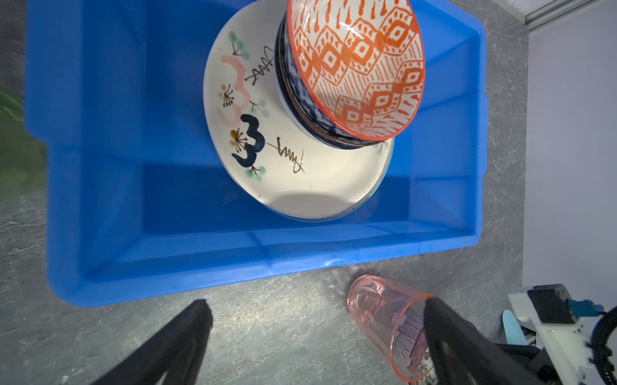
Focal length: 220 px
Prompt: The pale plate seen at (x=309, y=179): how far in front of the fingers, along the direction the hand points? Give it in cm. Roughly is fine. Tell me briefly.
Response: Approximately 15cm.

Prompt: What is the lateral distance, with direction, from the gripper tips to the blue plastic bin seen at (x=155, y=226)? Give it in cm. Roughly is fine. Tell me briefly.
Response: Roughly 14cm to the left for the blue plastic bin.

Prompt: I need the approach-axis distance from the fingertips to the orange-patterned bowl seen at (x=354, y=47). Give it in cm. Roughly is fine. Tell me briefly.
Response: 16cm.

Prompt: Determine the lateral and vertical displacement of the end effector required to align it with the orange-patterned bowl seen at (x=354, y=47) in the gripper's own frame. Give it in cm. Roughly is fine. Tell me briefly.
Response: The gripper should go 4cm to the right and 11cm up.

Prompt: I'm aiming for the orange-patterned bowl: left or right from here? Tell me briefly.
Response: Right for the orange-patterned bowl.

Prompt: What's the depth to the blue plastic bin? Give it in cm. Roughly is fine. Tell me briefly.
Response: About 20cm from the camera.

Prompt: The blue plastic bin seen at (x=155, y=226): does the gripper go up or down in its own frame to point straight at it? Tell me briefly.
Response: Move the gripper down.

